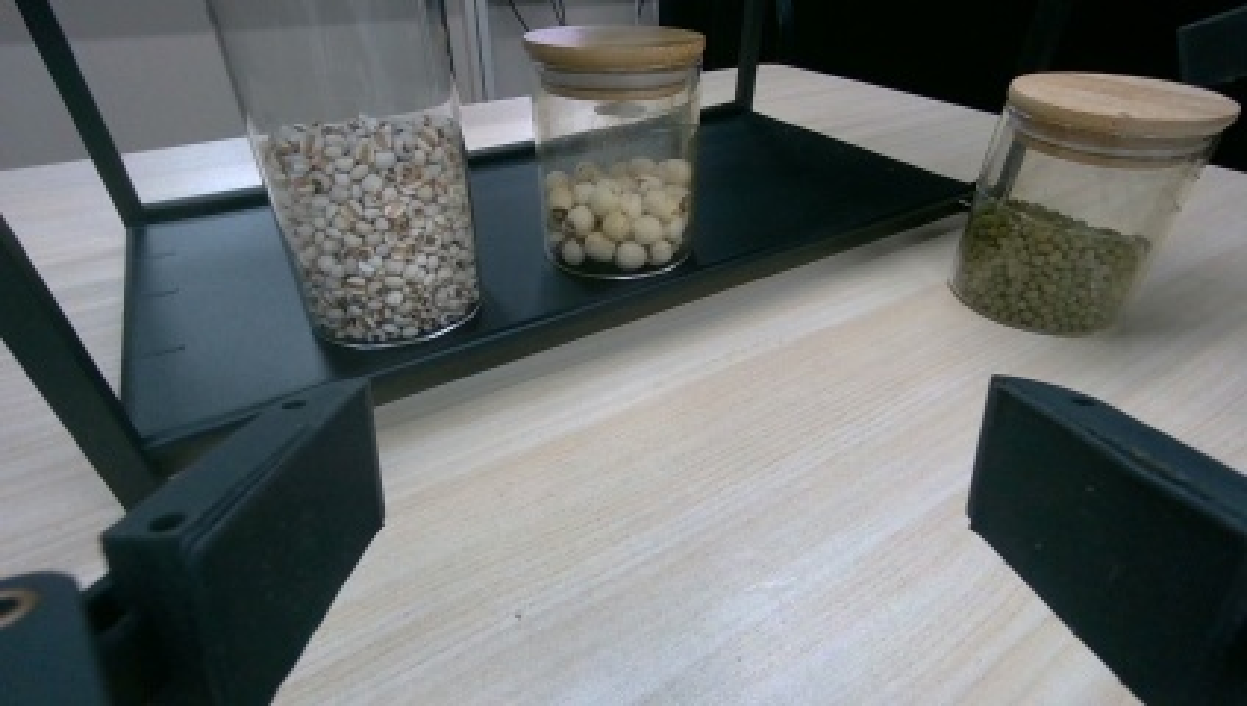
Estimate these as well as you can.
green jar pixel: column 1089, row 207
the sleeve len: Sleeve not found
